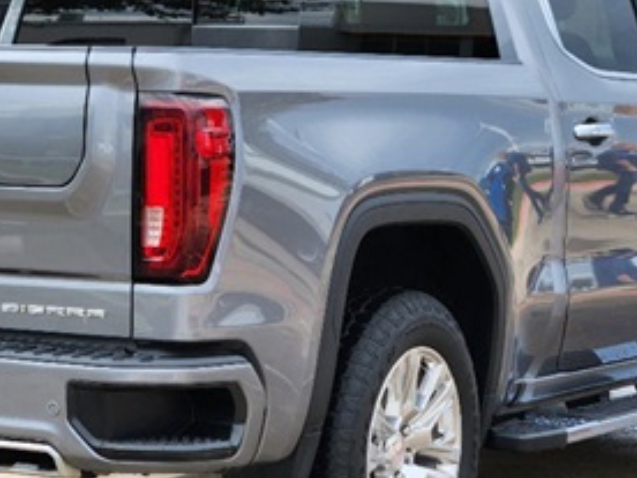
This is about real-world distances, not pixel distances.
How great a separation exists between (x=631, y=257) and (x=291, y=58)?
6.32 feet

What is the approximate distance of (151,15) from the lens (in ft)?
24.9

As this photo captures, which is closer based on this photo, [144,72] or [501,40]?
[144,72]

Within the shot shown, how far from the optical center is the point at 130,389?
18.0 feet

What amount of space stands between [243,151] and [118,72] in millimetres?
363

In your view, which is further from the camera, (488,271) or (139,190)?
(488,271)

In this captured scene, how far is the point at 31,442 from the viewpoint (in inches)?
219

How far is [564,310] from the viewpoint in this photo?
7060 mm

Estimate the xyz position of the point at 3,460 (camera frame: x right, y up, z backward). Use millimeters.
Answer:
(-759, -534, -5639)

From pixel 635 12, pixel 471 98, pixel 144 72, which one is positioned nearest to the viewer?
pixel 144 72

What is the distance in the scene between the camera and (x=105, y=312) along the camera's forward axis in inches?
218

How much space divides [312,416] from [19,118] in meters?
1.05

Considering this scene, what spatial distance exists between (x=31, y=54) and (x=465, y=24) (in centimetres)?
191

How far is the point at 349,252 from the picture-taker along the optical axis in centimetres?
597

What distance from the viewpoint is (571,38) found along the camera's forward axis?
7.34m

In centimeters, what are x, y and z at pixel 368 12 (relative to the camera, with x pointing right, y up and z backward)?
(15, 70, -722)

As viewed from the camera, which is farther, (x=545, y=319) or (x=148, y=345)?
(x=545, y=319)

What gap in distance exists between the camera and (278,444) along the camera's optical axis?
18.8 feet

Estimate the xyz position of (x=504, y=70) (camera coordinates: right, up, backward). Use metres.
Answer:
(0.54, 0.49, -6.83)

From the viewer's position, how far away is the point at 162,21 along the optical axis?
7.56 m

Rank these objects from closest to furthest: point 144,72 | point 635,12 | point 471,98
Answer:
point 144,72 → point 471,98 → point 635,12

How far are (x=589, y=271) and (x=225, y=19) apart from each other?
1400 mm

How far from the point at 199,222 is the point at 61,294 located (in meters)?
0.37
